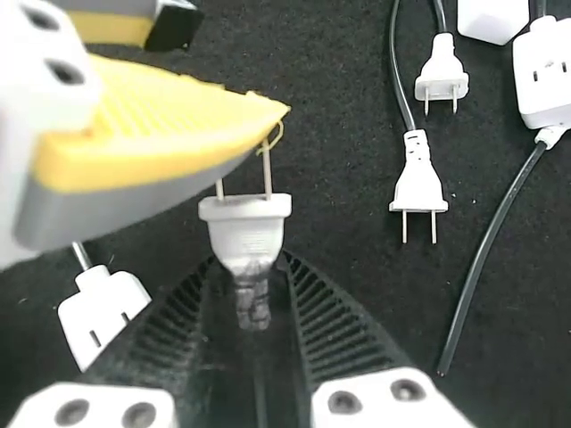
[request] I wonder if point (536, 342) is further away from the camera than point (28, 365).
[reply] yes
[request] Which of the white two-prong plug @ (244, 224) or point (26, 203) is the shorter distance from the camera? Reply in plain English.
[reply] Point (26, 203) is closer to the camera.
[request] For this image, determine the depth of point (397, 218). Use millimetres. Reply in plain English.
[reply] 189 mm from the camera.
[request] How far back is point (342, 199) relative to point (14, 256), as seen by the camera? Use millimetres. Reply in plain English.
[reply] Point (342, 199) is farther by 127 mm.
